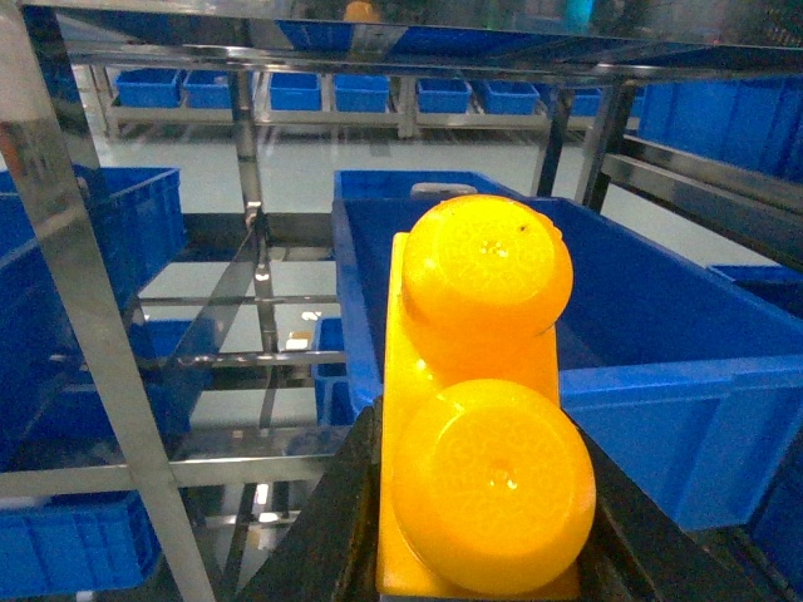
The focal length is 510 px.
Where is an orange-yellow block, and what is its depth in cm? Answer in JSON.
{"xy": [483, 414], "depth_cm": 6.5}
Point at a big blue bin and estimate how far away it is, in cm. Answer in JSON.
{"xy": [703, 376], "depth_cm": 30.8}
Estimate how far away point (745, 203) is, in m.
0.707
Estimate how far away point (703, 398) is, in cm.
30.8
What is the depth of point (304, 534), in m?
0.063
